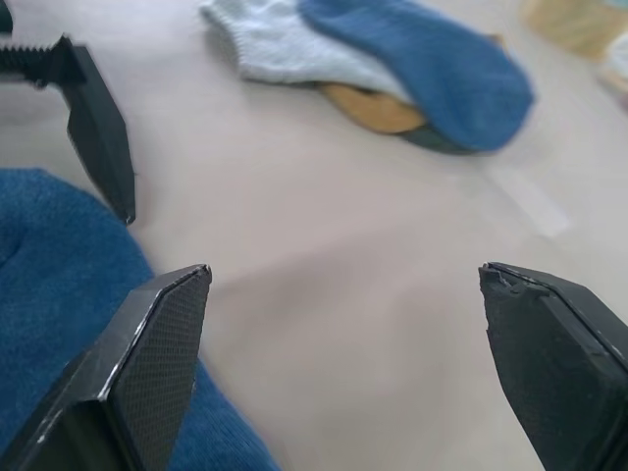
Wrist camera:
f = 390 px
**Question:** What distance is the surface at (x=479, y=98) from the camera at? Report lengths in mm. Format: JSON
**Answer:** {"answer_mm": 232}

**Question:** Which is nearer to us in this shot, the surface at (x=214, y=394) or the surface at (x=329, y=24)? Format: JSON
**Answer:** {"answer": "surface at (x=214, y=394)"}

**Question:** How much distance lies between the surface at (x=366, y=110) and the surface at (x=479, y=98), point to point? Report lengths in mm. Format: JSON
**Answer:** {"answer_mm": 69}

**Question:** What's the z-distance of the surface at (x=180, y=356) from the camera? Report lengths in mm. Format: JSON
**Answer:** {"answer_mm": 78}

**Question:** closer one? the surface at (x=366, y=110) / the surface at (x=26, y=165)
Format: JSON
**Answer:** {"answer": "surface at (x=26, y=165)"}

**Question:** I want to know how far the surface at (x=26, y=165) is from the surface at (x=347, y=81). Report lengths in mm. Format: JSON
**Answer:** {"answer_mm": 173}

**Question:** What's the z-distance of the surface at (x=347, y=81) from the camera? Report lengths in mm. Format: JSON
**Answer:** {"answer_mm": 233}

